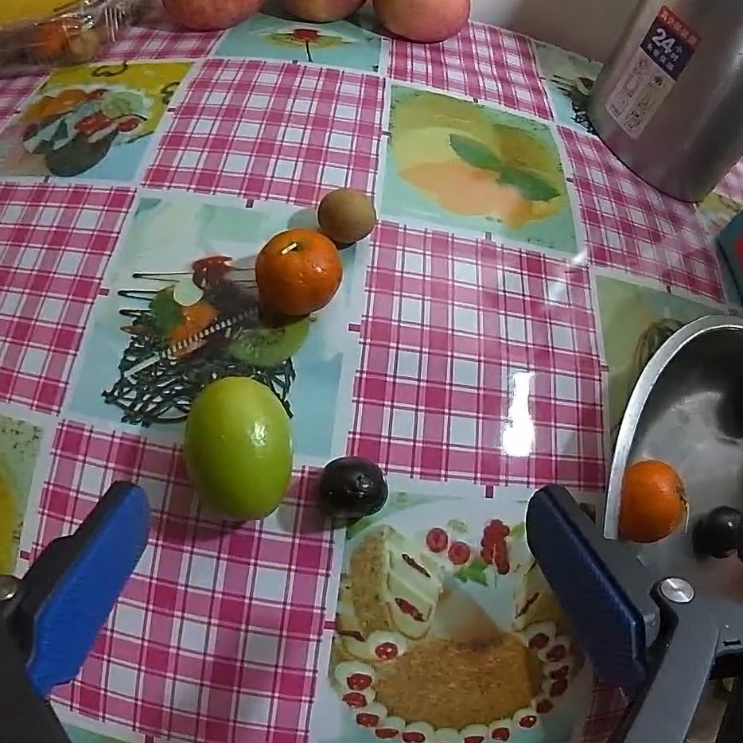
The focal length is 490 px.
<question>Would you say the green fruit seen at (239,455) is wider than 0.6 in? Write 1 for yes and 0 for no.</question>
<answer>1</answer>
<question>Measure the width of the orange seen at (296,269) from the image.</question>
<answer>1.4 in</answer>
<question>How wide does the hand have to open to take the dark fruit seen at (354,488)?</question>
<answer>1.0 in</answer>
<question>how far apart the orange seen at (296,269) and the green fruit seen at (239,455)</question>
<answer>3.0 in</answer>
<question>Which would the camera see as farther away: the orange seen at (296,269) or the green fruit seen at (239,455)?</question>
<answer>the orange</answer>
